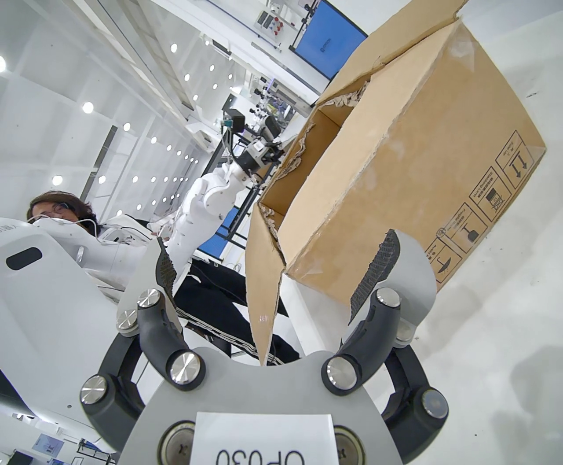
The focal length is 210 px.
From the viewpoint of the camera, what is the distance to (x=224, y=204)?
505 millimetres

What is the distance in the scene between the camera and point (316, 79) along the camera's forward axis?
4.003 meters

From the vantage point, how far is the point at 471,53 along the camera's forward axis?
5.58 inches

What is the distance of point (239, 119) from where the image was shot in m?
0.438

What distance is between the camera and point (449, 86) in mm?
149

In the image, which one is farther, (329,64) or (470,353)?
(329,64)

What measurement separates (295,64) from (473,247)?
4.817 metres

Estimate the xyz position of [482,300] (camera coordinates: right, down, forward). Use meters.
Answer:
(0.190, 0.067, 0.169)

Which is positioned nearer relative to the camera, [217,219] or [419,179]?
[419,179]

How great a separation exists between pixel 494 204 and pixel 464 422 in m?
0.190

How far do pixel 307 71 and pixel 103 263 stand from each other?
4.724 metres

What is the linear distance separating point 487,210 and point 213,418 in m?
0.268

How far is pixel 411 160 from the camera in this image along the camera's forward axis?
170 mm

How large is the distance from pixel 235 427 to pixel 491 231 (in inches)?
10.66

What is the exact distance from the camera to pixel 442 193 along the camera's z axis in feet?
0.587

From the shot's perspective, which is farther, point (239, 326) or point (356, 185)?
point (239, 326)

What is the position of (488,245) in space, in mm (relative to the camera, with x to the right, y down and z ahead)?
(212, 20, 184)

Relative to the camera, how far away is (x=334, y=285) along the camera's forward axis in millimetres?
192

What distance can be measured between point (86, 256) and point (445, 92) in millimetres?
732

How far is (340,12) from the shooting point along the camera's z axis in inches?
106.71

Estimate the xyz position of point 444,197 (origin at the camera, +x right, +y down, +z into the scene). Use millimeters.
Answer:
(159, -25, 180)

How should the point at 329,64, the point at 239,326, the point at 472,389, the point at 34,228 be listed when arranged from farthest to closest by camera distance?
1. the point at 329,64
2. the point at 239,326
3. the point at 34,228
4. the point at 472,389

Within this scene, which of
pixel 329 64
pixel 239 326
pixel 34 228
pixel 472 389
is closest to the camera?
pixel 472 389
